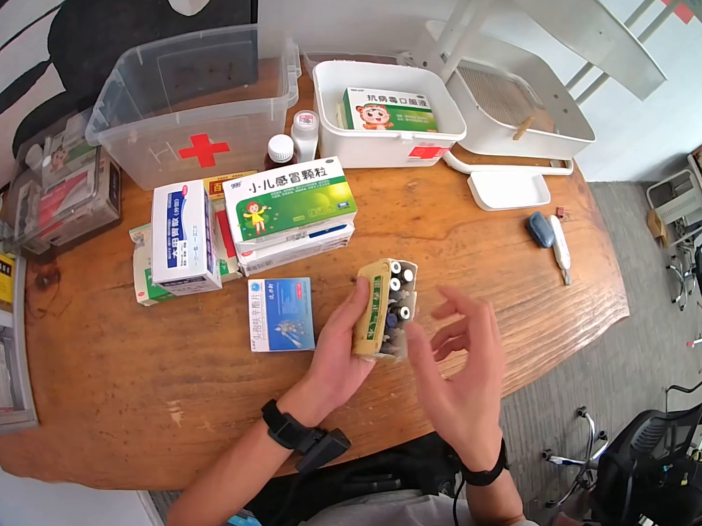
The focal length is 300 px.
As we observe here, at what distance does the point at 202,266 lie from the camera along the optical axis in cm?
25.9

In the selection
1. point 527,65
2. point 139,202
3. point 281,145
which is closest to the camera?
point 281,145

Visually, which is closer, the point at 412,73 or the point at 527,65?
the point at 412,73

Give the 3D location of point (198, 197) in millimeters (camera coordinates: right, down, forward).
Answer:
(-159, -66, 275)

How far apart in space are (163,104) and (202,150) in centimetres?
19.6

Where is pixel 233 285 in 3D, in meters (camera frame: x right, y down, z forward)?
(-0.152, 0.030, 0.365)

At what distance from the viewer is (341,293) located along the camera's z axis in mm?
391

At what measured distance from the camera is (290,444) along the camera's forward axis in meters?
0.281

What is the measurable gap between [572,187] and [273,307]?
727 millimetres

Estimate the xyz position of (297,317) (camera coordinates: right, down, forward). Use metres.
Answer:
(-0.065, 0.065, 0.350)

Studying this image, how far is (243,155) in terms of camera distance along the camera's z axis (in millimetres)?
411

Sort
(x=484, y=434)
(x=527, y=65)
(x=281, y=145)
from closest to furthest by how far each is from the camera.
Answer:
(x=484, y=434) < (x=281, y=145) < (x=527, y=65)

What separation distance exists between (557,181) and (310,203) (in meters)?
0.598

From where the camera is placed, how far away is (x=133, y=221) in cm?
35.3

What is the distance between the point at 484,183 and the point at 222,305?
18.01 inches

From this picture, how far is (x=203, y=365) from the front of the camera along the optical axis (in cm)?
32.9

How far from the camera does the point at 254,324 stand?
1.111 feet

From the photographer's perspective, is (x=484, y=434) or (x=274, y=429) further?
(x=274, y=429)

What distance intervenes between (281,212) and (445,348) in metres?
0.226

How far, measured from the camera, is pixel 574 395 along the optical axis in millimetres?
1235

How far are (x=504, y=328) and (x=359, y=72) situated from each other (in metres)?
0.470

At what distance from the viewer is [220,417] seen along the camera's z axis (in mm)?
315

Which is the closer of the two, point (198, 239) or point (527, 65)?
point (198, 239)
